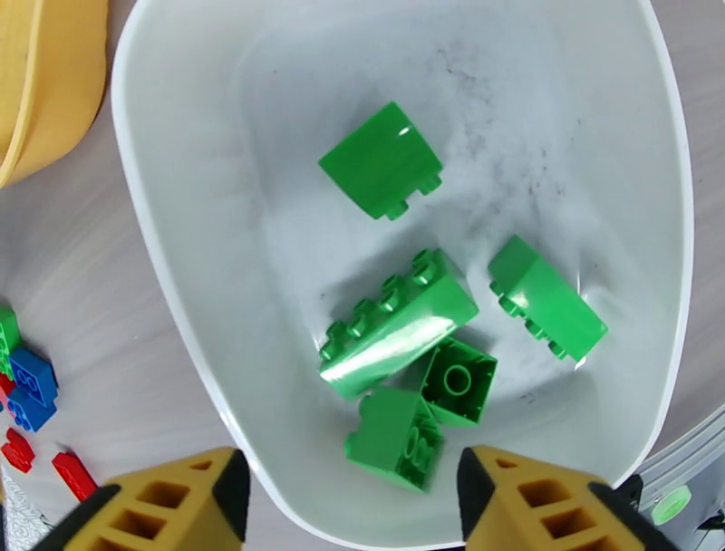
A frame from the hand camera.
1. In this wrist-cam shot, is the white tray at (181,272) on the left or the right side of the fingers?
left
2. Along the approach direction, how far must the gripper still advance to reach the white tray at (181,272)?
approximately 3.7 cm
